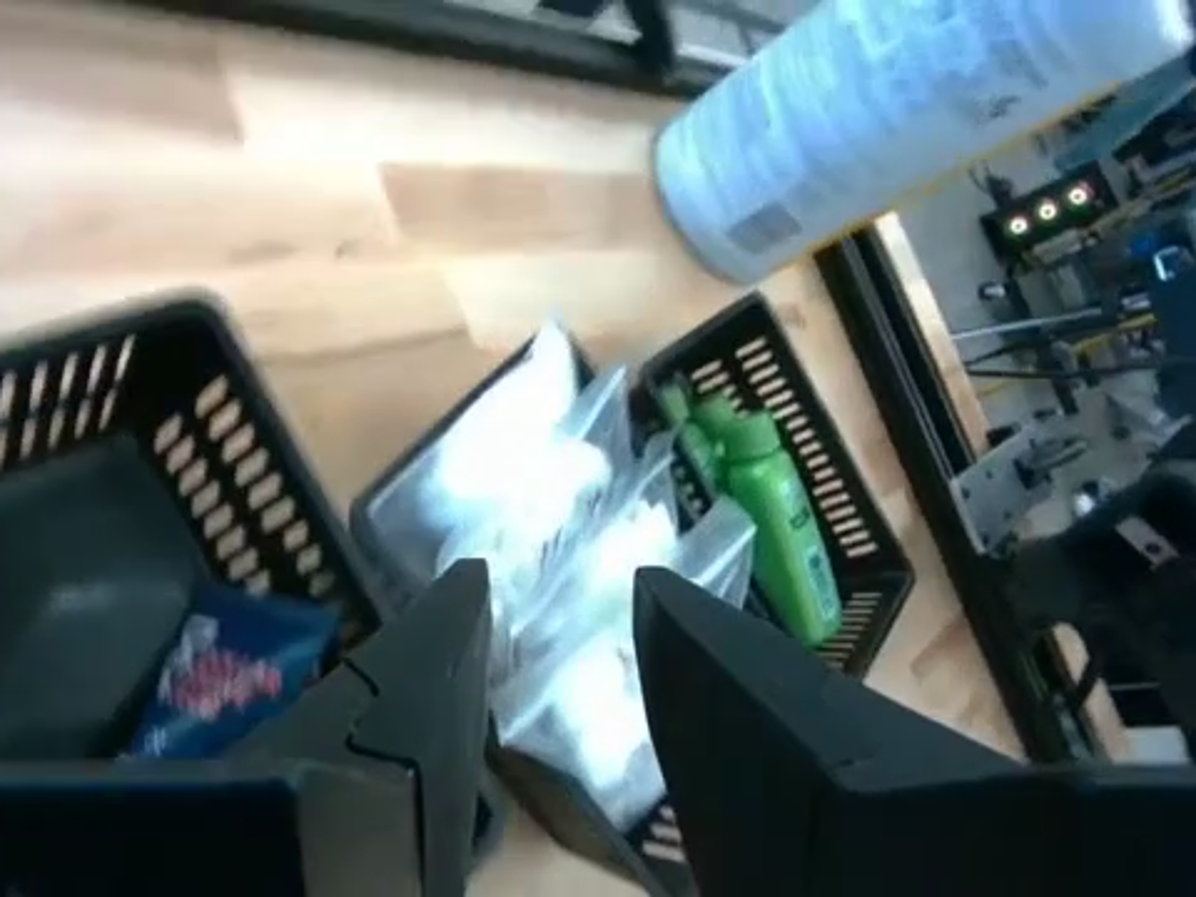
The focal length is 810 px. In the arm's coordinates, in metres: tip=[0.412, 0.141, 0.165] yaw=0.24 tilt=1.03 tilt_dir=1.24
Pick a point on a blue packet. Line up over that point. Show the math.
Blue packet: at (252, 639)
Where the gripper would land: (190, 708)
Error right in the picture ≈ 0.012 m
Error up in the picture ≈ 0.019 m
Picture right, in the arm's axes = (cos(yaw), sin(yaw)) = (cos(0.24), sin(0.24)) = (0.971, 0.238)
Picture up, in the arm's axes = (-sin(yaw), cos(yaw)) = (-0.238, 0.971)
Move = error right * picture right + error up * picture up = 0.012 * (0.971, 0.238) + 0.019 * (-0.238, 0.971) = (0.007, 0.021) m
Goal = tip + move = (0.412, 0.141) + (0.007, 0.021) = (0.419, 0.162) m
Length of the move = sqrt(0.007^2 + 0.021^2) = 0.022 m
Lined up already (within 0.02 m)? 0.022 >= 0.02, so no
